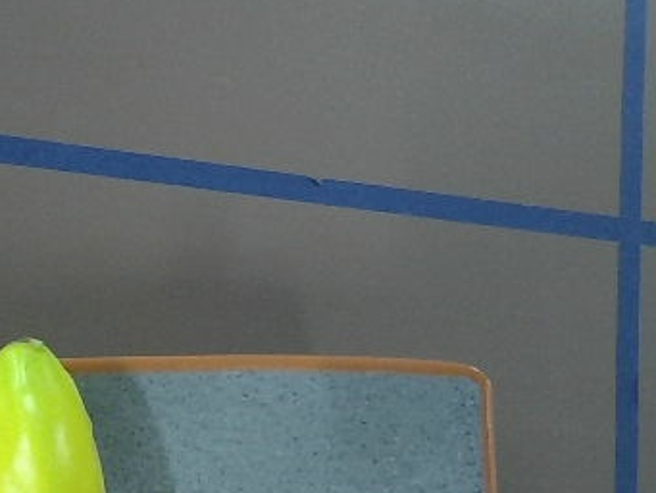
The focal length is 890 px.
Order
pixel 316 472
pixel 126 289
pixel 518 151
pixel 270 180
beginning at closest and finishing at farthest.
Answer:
pixel 316 472 → pixel 126 289 → pixel 270 180 → pixel 518 151

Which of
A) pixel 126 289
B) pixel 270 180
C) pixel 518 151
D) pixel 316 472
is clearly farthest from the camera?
pixel 518 151

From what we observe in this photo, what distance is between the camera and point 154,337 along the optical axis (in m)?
0.314

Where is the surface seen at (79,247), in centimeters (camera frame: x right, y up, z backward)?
(-8.8, 0.0, -31.0)

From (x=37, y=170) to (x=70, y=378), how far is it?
3.93 inches

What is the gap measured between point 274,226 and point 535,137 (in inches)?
4.59

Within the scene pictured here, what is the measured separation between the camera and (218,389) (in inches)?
10.31

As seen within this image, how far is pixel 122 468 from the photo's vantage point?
0.256 meters

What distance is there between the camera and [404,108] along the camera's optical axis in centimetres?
35.6

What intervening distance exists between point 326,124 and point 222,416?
13.0 centimetres

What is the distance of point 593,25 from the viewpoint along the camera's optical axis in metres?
0.388

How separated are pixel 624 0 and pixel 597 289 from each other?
0.124 meters

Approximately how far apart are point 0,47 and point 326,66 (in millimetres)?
121

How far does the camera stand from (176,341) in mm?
316

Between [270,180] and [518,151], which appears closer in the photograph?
[270,180]

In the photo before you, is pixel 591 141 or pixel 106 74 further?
pixel 591 141

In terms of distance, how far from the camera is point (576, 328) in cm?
36.8

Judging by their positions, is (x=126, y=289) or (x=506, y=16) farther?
(x=506, y=16)

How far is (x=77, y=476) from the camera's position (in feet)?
0.748

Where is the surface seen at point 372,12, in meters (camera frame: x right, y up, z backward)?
(0.017, 0.092, -0.357)

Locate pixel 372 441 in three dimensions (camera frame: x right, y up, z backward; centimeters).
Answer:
(1.4, -6.1, -27.8)

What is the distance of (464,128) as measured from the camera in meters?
0.363

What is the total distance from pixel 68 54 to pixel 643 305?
9.78 inches
